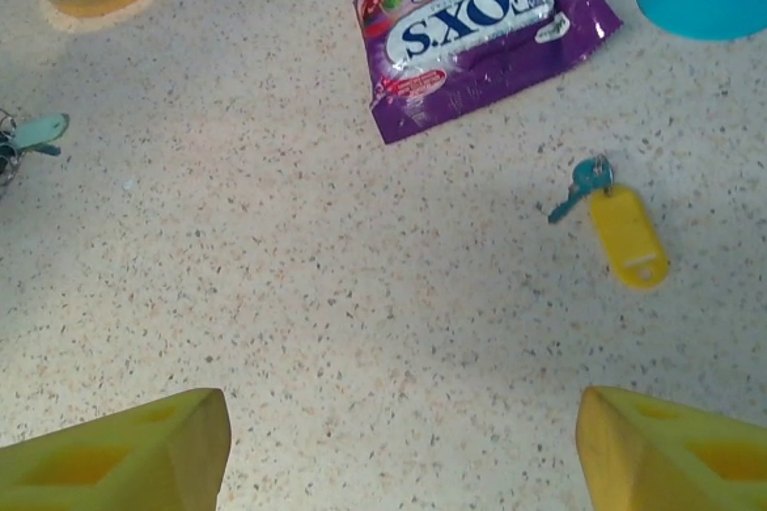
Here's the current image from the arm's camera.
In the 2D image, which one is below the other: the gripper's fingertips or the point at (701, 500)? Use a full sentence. In the 2D image, the point at (701, 500) is below the gripper's fingertips.
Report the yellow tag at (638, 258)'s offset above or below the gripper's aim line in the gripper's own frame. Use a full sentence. The up/down offset of the yellow tag at (638, 258) from the tool axis, in the tool frame, is 38 mm down.
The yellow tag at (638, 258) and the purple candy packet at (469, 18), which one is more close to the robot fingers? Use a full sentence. From the fingertips, the nearer of the yellow tag at (638, 258) and the purple candy packet at (469, 18) is the yellow tag.
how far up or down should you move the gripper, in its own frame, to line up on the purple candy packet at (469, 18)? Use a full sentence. The TCP, moving up or down in the tool frame to center on the purple candy packet at (469, 18), needs to go 51 mm up.
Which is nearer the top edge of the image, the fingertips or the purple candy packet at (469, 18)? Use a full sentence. The purple candy packet at (469, 18) is closer to the top edge than the fingertips.
